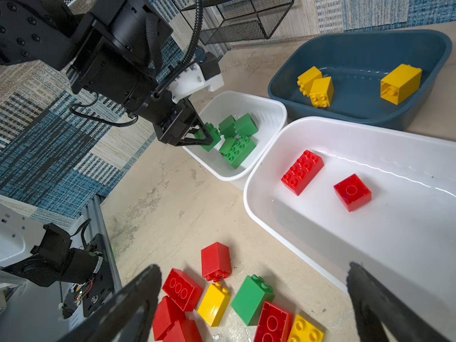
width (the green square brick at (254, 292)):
0.035 m.
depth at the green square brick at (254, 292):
0.235 m.
